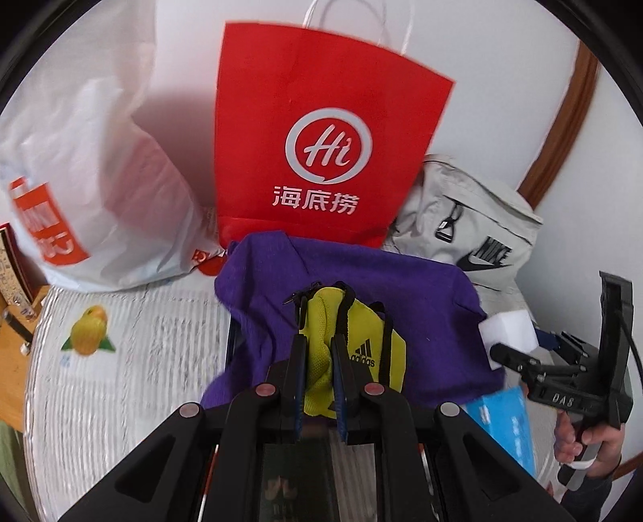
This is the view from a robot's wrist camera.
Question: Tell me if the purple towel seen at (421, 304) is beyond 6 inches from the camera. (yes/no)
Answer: yes

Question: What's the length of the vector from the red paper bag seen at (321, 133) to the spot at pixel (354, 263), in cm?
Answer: About 17.2 centimeters.

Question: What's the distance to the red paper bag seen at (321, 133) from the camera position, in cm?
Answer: The red paper bag seen at (321, 133) sits about 20.3 centimeters away.

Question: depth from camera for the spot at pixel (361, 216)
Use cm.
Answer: Roughly 29.2 centimeters from the viewpoint.

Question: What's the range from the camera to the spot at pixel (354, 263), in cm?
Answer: 32.2 centimeters.

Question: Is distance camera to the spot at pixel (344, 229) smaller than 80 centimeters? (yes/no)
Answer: yes

